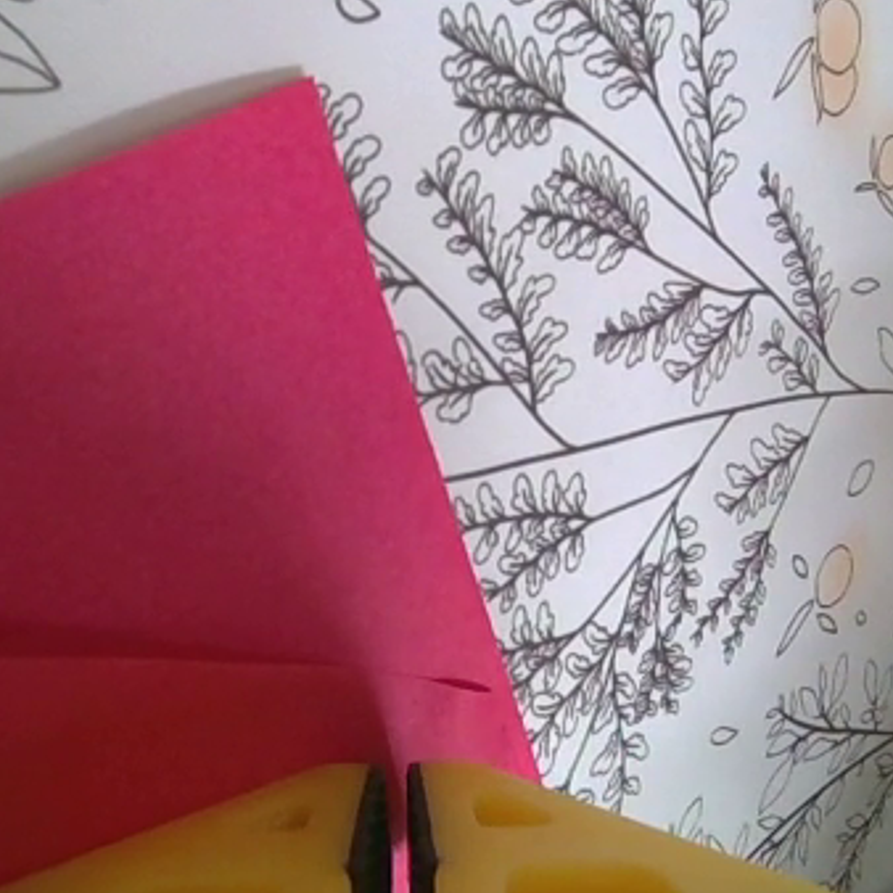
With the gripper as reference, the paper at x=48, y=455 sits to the left.
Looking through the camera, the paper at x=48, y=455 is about 7.0 centimeters away.
